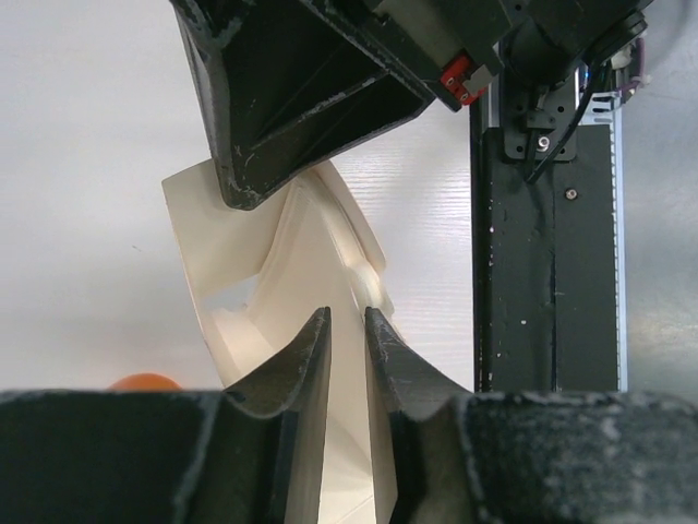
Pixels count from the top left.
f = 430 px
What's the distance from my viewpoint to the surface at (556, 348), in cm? about 38.6cm
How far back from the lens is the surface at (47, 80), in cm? about 40.0cm
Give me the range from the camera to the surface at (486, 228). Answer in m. about 0.398m
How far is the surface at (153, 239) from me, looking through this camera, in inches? about 15.4in
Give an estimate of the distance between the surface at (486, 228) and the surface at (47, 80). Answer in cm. about 43.8cm
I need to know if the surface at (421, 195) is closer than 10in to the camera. no
